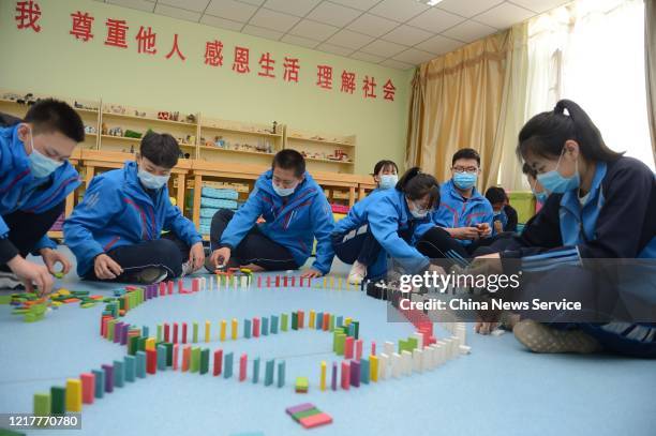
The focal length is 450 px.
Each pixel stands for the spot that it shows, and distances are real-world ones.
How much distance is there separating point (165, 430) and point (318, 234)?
210 centimetres

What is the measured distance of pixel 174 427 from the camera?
88cm

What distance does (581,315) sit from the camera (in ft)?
4.70

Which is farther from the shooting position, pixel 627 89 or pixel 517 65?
pixel 517 65

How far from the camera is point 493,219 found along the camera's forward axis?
352 cm

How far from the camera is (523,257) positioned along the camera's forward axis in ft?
5.47

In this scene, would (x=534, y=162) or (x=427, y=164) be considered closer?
(x=534, y=162)

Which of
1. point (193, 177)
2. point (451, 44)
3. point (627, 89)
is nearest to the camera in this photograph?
point (627, 89)

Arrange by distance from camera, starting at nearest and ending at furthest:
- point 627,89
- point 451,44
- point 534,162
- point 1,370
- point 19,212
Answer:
1. point 1,370
2. point 534,162
3. point 19,212
4. point 627,89
5. point 451,44

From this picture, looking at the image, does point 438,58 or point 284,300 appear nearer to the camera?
point 284,300

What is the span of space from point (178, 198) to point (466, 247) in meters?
2.98

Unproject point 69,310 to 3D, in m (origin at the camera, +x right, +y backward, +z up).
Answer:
(-1.01, -1.74, -0.36)

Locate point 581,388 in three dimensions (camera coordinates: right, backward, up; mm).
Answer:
(694, -1224, -466)

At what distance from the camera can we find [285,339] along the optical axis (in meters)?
1.53

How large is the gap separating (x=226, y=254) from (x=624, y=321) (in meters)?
1.98

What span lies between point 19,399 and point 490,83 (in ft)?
18.3

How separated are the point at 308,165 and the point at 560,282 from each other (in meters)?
5.16

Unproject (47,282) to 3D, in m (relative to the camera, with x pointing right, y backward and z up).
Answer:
(-0.85, -1.36, -0.20)

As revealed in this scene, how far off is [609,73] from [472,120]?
5.47 feet

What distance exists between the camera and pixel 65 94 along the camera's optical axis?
16.5ft

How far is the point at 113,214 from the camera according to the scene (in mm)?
2227

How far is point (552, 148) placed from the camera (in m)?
1.50

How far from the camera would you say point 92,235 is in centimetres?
226
